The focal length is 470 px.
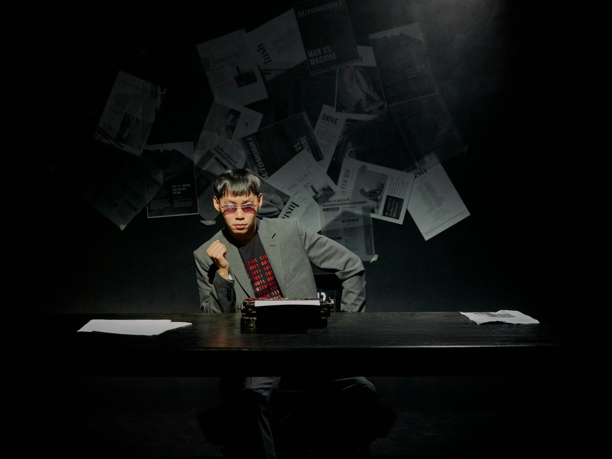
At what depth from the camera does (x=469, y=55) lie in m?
2.49

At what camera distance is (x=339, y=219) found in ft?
8.40

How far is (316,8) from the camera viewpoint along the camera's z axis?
2452mm

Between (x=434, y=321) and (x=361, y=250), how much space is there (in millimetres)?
964

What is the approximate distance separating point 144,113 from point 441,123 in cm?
157

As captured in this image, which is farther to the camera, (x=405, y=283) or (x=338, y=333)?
(x=405, y=283)

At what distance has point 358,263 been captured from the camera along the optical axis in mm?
2166

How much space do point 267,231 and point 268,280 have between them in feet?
0.75

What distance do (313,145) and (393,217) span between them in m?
0.58

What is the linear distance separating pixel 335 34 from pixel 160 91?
965 millimetres

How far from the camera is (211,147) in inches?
98.3

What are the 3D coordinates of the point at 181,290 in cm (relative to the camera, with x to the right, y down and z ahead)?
(-68, 33, 257)

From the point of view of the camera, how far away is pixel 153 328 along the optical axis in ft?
4.98

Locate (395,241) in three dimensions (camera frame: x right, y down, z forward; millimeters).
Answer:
(483, 64, 2574)

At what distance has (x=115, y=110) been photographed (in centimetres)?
247

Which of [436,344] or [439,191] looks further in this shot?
[439,191]

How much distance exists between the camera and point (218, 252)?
192cm

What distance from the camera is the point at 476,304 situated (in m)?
2.58

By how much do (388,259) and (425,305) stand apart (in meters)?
0.32

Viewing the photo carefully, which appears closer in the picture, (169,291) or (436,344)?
(436,344)

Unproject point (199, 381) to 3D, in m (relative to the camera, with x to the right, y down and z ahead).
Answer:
(-0.60, 0.85, 2.61)
